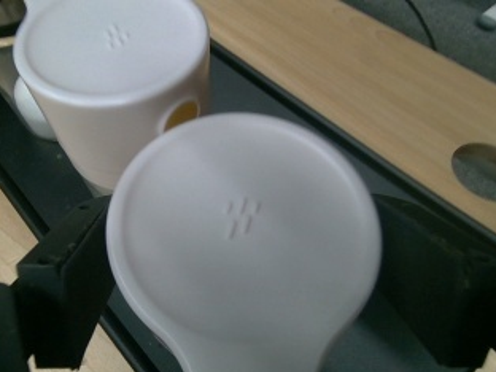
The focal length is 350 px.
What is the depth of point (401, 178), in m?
0.224
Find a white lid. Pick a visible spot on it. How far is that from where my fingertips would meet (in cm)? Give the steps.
Where the fingertips would meet: pixel (235, 210), depth ≈ 11.2 cm
White lid: pixel (108, 50), depth ≈ 10.3 cm
Forward = object depth - fingertip depth = 10.3 - 11.2 = -0.9 cm
Right of the fingertips ≈ -3.8 cm
Down from the fingertips ≈ -4.9 cm
Total distance = sqrt(forward^2 + right^2 + down^2) = sqrt((-0.9)^2 + (-3.8)^2 + (-4.9)^2) = 6.3 cm
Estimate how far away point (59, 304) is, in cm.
6.6
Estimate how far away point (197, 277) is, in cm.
6.5
